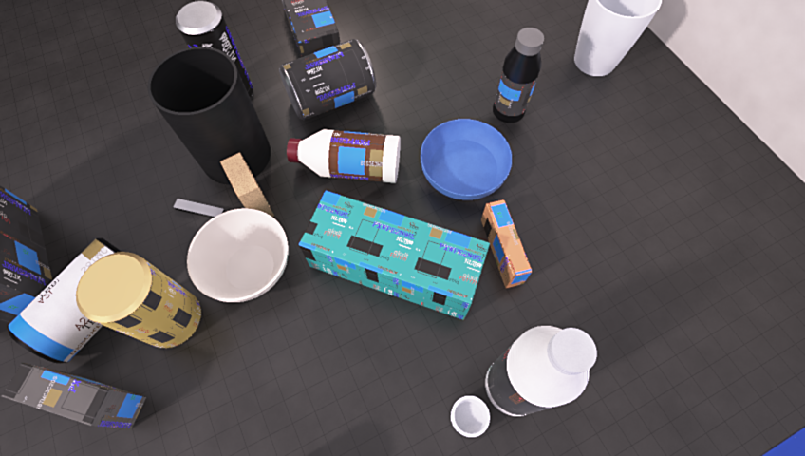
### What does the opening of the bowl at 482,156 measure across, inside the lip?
10.9 centimetres.

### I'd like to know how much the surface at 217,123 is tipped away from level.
90 degrees.

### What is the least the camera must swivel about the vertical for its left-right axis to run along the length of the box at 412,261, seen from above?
20 degrees.

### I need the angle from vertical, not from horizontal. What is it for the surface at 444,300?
0 degrees.

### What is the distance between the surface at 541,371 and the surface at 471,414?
16.2 centimetres.

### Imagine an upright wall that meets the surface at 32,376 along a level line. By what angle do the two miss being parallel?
90 degrees.

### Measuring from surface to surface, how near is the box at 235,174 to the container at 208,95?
1.0 centimetres.

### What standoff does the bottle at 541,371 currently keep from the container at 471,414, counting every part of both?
1.1 centimetres.

